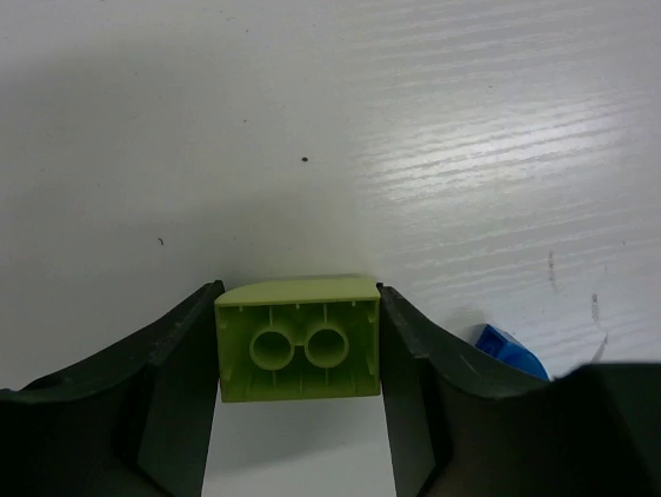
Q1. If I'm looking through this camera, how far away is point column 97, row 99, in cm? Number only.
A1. 13

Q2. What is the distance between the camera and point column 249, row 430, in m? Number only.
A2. 0.16

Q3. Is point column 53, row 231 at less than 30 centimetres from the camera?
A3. Yes

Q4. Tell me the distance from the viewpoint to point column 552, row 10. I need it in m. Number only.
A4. 0.14

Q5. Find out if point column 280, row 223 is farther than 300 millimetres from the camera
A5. No

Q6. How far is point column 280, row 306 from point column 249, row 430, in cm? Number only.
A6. 6

